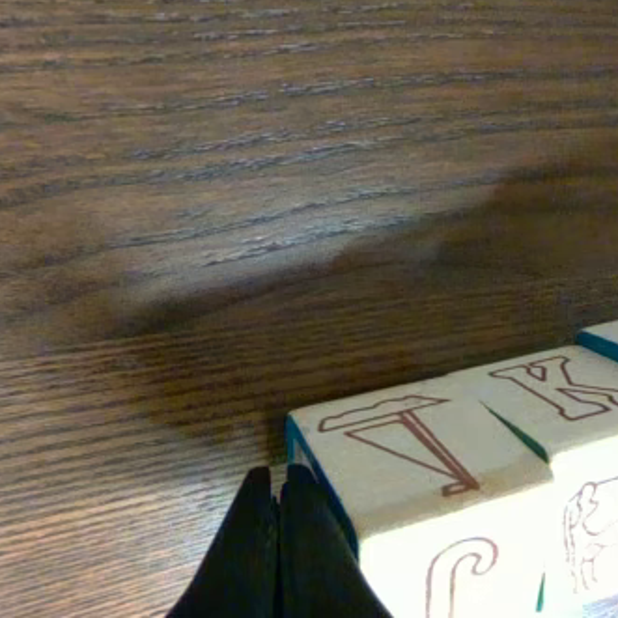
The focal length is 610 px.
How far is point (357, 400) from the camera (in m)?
0.102
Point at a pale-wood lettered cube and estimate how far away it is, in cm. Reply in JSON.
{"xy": [439, 486], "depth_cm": 8.4}
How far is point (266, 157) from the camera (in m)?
0.086
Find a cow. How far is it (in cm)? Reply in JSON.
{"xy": [613, 506], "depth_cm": 9.3}
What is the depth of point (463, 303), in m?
0.110
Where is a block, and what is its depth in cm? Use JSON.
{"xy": [613, 428], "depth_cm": 9.1}
